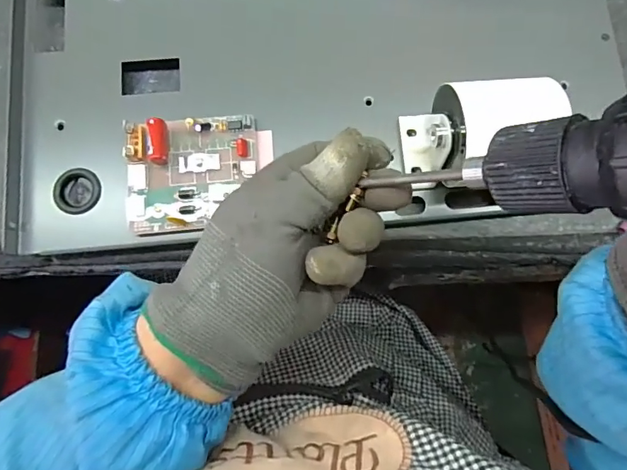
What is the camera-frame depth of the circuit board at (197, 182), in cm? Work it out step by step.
Edge pixels: (124, 158), (273, 158)
Actual span across the view ≈ 9.6 cm
Span in the image = 273 - 124 = 149 px
Focal length ≈ 460 px
Distance = focal length × actual span / span in the image = 460 × 9.6 / 149 = 29.6 cm
